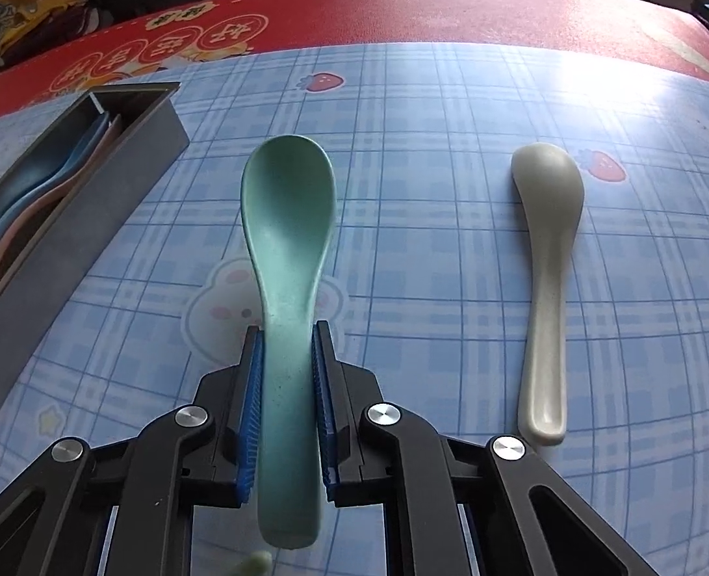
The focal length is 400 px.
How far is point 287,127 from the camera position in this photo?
21.8 centimetres

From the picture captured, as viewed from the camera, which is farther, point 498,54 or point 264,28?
point 264,28

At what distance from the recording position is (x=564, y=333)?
0.134 metres

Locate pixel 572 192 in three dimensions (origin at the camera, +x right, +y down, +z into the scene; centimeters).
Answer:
(9.6, -3.8, 15.3)

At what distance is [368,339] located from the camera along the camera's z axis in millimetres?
147

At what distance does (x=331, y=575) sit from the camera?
0.342 feet

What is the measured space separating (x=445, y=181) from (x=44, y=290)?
200 millimetres

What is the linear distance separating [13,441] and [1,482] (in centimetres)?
2.3

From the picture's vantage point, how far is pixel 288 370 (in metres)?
0.110

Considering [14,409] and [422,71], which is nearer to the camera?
[14,409]

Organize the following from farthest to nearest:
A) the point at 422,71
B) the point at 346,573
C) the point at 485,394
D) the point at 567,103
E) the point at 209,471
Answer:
the point at 422,71, the point at 567,103, the point at 485,394, the point at 346,573, the point at 209,471

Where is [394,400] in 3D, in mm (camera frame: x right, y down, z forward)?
(14, 39, 134)

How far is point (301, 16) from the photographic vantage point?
311 millimetres

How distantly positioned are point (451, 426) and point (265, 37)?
330 mm

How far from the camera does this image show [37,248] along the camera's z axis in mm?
137

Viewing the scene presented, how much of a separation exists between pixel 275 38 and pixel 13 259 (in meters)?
0.272

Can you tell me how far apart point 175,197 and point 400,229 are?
0.396 feet

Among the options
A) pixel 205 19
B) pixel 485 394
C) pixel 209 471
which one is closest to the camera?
pixel 209 471

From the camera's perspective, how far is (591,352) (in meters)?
0.134

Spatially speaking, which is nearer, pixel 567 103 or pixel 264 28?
pixel 567 103

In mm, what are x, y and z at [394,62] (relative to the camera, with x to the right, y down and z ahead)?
(33, -153, 246)

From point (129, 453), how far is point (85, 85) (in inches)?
16.34

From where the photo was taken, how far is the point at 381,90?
229 mm
